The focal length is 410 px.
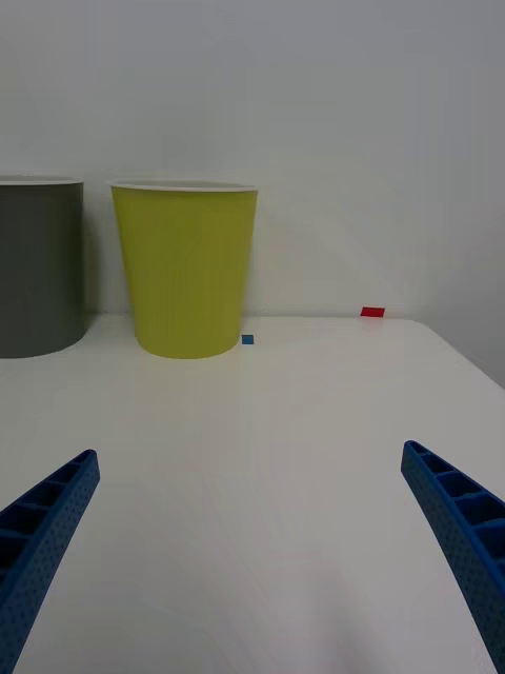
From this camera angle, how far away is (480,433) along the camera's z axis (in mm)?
451

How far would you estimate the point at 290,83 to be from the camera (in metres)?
0.605

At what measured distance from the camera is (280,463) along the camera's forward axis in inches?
15.42

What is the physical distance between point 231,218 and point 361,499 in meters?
0.351

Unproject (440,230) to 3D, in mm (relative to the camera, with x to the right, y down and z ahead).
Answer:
(331, -188, 717)

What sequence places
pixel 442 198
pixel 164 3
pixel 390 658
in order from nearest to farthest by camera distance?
1. pixel 390 658
2. pixel 164 3
3. pixel 442 198

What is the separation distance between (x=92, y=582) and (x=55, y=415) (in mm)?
216

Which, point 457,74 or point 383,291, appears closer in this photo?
point 457,74

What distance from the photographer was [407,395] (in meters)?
0.520

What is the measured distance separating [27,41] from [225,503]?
0.648 metres

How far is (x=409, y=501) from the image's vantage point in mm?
354

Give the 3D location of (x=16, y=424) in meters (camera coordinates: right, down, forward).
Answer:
(-0.244, 0.090, 0.426)

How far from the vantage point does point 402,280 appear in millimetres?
754

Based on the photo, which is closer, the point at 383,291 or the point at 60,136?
the point at 60,136

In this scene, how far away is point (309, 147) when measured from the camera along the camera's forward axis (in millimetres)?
646

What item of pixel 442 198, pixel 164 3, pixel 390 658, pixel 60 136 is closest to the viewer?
pixel 390 658

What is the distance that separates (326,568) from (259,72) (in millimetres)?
630

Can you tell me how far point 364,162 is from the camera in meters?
0.661

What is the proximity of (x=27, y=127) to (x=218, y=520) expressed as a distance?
2.012 ft

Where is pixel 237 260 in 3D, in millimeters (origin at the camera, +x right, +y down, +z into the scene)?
(-18, -104, 556)

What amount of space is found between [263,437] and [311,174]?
0.445 metres

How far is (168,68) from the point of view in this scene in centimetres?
58.5
